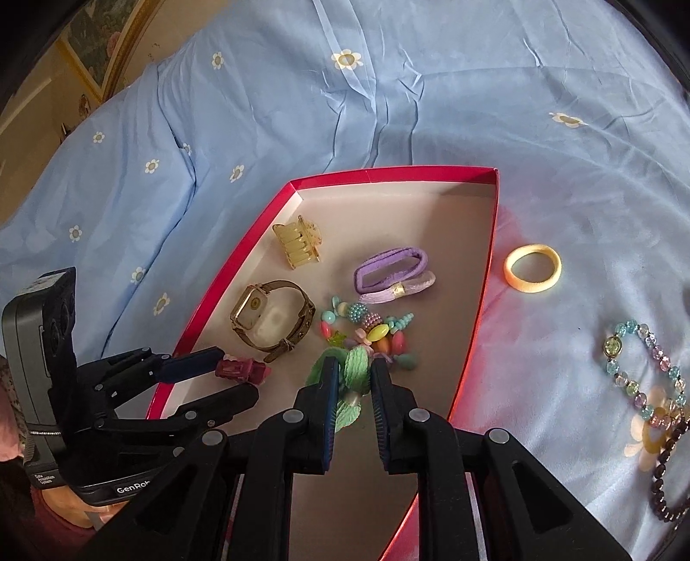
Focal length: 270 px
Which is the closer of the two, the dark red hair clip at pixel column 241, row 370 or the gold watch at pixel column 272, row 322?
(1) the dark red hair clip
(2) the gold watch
1
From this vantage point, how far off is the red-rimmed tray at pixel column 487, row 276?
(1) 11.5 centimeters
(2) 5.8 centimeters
1
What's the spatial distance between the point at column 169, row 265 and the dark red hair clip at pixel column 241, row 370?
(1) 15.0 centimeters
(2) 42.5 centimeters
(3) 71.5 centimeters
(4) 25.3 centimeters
2
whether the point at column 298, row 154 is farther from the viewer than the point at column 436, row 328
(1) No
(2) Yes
2
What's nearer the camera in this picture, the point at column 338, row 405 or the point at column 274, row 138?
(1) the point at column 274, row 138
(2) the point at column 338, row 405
2
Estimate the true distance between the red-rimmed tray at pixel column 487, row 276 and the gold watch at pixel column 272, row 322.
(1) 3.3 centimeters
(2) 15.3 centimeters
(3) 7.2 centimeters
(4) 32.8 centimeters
2
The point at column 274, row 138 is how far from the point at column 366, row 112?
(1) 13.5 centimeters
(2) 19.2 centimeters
2
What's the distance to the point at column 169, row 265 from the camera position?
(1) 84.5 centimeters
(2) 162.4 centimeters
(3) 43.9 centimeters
3
